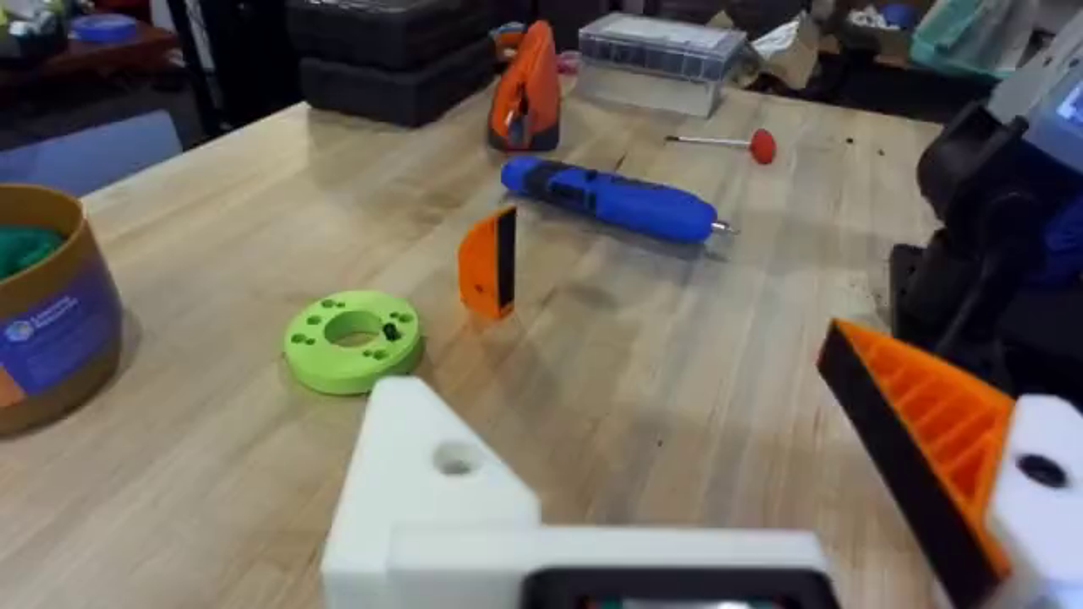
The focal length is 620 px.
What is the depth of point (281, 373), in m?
0.40
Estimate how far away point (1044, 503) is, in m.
0.13
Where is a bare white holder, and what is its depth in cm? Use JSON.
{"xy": [430, 491], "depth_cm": 12.3}
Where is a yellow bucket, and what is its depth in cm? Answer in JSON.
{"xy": [41, 305], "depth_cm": 32.4}
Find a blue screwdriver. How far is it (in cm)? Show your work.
Location: (618, 200)
Edges: (502, 172), (710, 224)
Size in the image = √((710 − 502)² + (224 − 172)²) = 214 px
Actual size ≈ 20.2 cm
Depth = focal length × actual size ÷ size in the image = 620 × 20.2 ÷ 214 = 58.5 cm
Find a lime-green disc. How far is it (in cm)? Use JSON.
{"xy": [352, 340], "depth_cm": 42.4}
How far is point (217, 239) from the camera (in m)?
0.52
